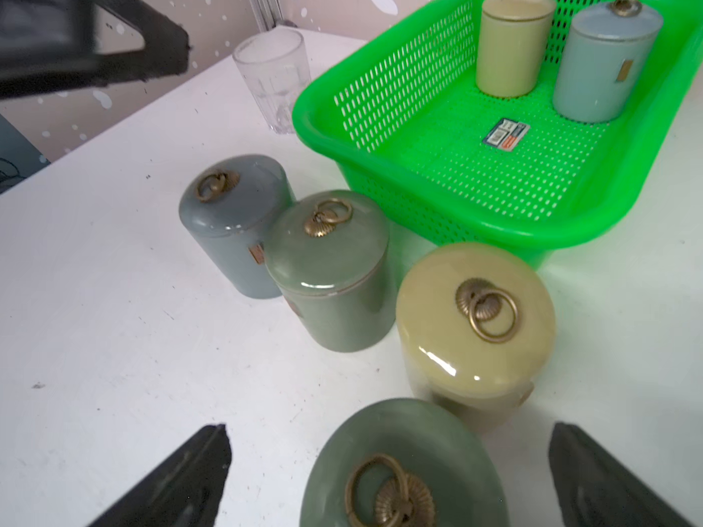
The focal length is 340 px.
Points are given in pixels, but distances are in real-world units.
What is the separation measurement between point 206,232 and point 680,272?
0.36 m

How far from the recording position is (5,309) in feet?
1.17

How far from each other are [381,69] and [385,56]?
0.01 meters

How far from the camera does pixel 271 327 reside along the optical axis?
0.939 ft

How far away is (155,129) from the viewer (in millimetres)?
511

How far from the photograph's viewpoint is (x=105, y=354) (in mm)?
304

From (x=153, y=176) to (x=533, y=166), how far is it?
0.45 meters

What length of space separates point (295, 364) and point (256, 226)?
101 mm

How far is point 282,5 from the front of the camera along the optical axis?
68.5 centimetres

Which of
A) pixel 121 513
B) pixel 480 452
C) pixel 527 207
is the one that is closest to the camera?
pixel 121 513

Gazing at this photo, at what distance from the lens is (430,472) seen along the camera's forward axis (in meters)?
0.13

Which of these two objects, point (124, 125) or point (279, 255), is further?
point (124, 125)

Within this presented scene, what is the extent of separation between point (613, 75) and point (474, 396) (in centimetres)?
34.3

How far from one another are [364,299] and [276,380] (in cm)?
10.1

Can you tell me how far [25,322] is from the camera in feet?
1.12

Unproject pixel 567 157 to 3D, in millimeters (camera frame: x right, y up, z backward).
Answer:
(225, 102, -326)

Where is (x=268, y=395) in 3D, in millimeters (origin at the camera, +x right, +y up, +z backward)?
(-58, -88, -255)

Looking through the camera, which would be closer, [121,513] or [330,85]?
[121,513]

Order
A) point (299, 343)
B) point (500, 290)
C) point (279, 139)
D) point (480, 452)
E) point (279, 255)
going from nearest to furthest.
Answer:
point (480, 452) < point (500, 290) < point (279, 255) < point (299, 343) < point (279, 139)

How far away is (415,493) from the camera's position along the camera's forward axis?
0.398 feet

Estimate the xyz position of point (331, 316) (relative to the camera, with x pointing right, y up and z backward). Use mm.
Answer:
(-11, -30, -214)

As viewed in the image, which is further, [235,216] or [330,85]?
[330,85]

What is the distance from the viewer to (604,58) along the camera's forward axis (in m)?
0.30
